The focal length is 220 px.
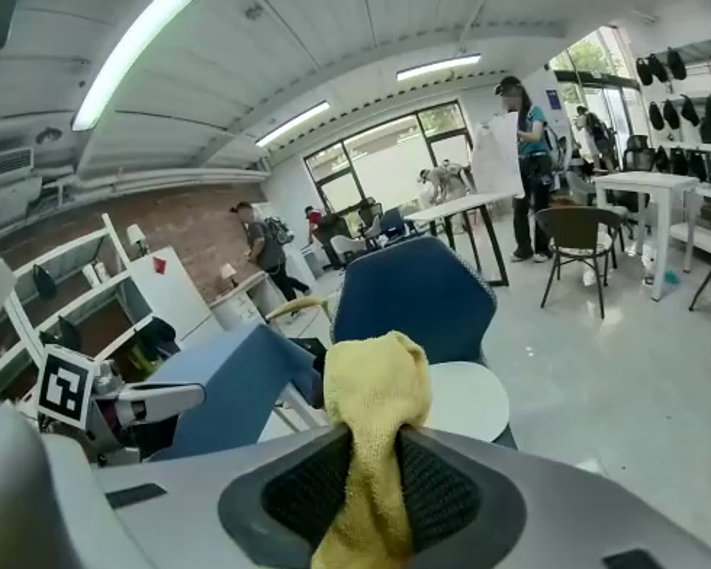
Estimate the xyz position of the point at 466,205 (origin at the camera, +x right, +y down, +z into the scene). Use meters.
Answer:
(0.781, -0.589, 1.436)

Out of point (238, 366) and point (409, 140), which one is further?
point (409, 140)

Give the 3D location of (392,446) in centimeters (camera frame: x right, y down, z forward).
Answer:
(1.7, 7.8, 8.7)

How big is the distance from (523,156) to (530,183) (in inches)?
10.07

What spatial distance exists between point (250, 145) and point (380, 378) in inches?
183.09

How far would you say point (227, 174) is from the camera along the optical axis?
343.4 centimetres

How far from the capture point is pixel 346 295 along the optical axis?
64.6 cm

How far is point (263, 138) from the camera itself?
2936 mm

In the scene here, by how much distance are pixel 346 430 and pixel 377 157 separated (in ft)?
17.04

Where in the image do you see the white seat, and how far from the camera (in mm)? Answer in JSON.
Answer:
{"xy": [470, 399], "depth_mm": 459}

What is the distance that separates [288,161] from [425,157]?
9.476 ft

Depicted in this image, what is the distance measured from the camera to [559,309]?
109.3 centimetres

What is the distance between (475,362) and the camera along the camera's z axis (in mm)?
578

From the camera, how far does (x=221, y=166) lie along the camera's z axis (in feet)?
11.74

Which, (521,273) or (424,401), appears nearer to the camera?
(424,401)

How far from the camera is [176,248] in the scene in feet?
8.54

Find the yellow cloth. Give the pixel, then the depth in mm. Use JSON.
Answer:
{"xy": [370, 440], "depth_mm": 87}

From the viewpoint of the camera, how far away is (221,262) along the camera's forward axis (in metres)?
3.31

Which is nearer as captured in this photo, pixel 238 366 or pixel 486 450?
pixel 486 450
